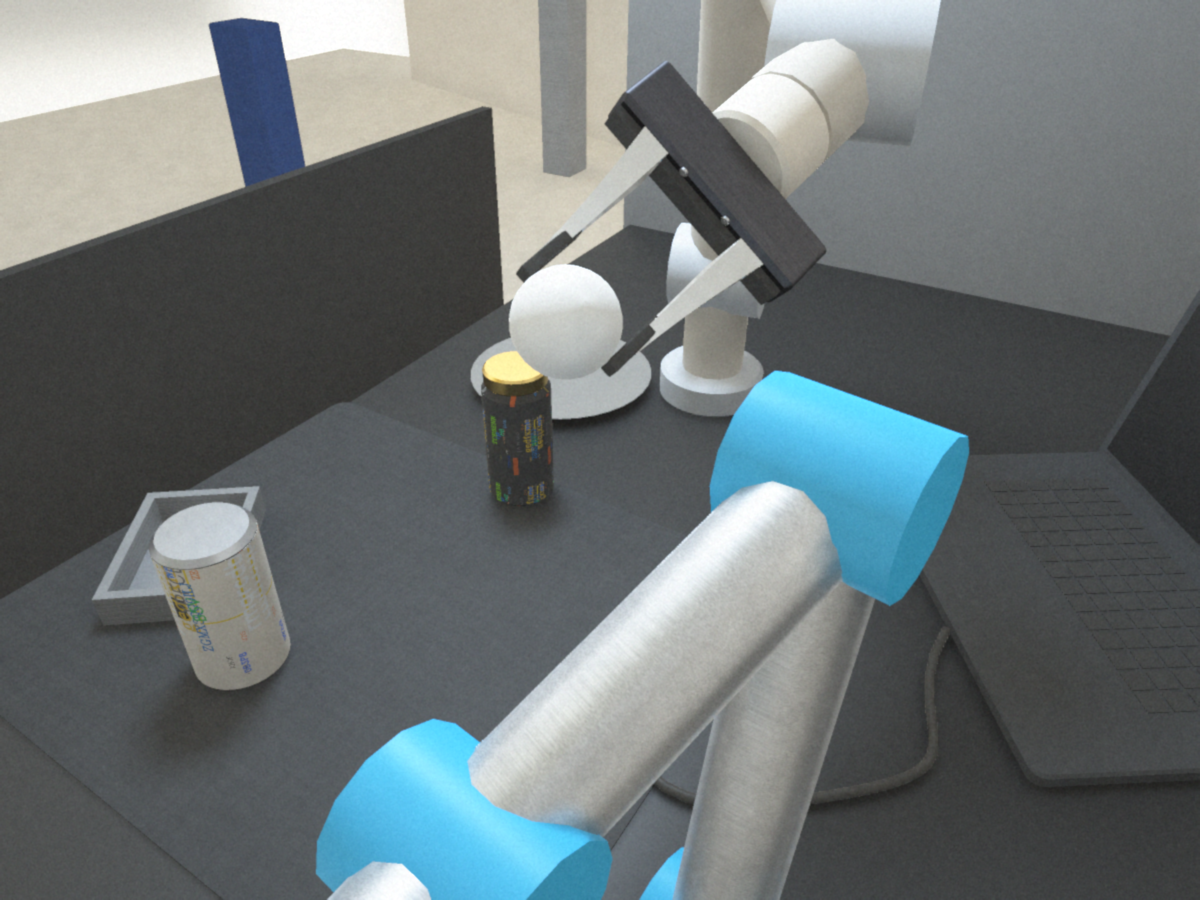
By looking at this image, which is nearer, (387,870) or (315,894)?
(387,870)

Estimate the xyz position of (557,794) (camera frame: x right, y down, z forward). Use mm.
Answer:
(-11, 89, 222)

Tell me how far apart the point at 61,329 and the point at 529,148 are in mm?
3395

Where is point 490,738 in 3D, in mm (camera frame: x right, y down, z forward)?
(-30, 80, 237)

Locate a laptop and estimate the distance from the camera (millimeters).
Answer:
[1088, 588], 681 millimeters

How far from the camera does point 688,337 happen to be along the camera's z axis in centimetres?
89.9

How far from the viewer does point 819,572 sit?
244 millimetres

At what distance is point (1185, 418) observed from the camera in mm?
744

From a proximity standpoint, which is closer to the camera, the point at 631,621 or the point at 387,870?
the point at 387,870

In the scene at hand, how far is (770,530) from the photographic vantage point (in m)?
0.243

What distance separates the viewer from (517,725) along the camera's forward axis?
0.234m

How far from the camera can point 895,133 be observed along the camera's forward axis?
0.517 m

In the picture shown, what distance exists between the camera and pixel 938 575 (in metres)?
0.694

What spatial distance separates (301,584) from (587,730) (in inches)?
20.68

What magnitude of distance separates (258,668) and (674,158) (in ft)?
1.436

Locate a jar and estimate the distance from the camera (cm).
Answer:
[517, 430], 72.6 cm

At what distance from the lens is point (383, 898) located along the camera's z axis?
206 mm

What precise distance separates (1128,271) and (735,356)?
0.552 metres

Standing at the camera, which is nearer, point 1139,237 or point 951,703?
point 951,703
